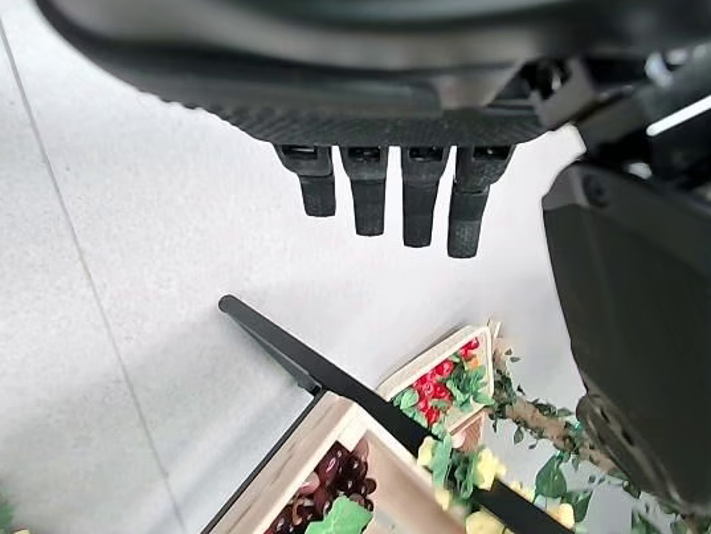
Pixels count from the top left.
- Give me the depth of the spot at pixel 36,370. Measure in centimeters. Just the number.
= 55.2
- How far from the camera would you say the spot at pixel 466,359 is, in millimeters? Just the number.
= 1146
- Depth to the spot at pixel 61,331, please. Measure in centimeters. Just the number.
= 56.0
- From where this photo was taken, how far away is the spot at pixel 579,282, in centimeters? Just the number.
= 7.4
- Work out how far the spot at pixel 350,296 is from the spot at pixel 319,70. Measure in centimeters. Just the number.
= 83.0
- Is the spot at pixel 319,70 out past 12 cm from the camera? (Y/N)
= N.
